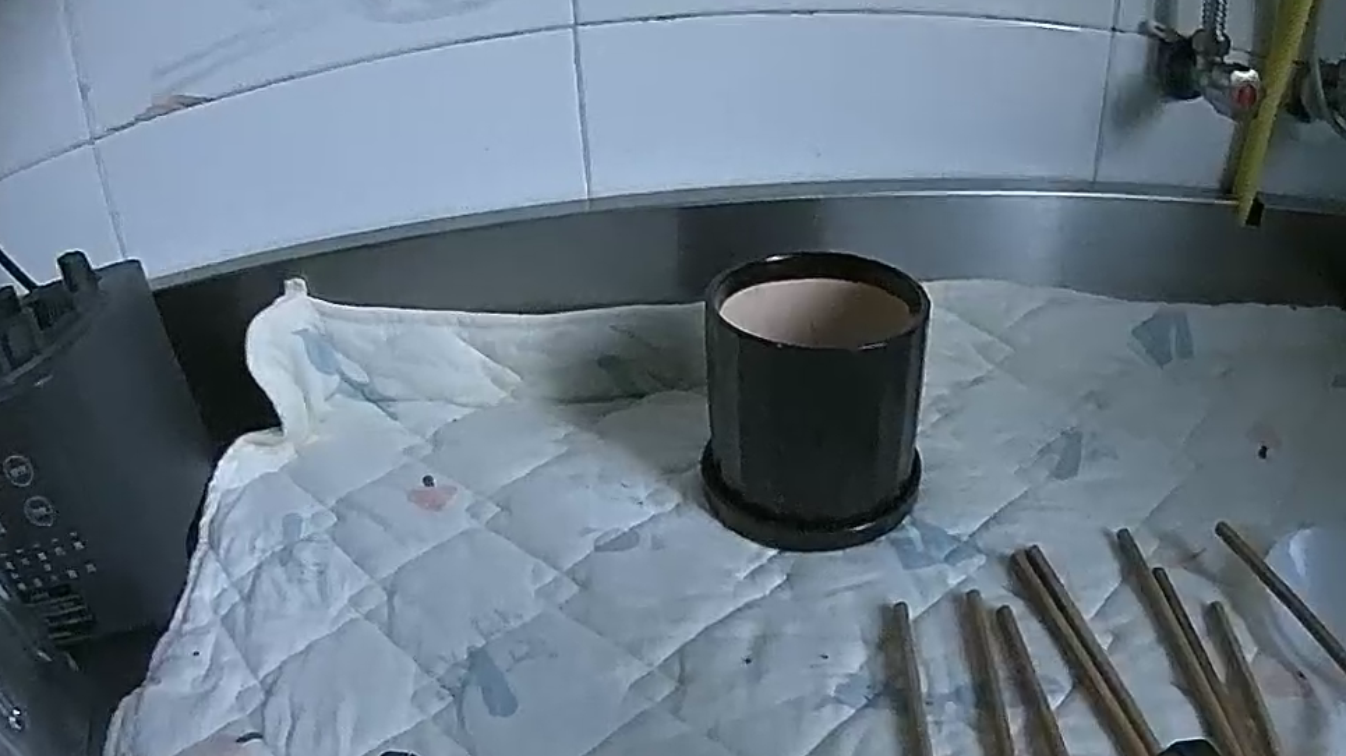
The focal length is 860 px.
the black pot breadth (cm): 10
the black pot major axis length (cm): 15
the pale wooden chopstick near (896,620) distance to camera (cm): 38
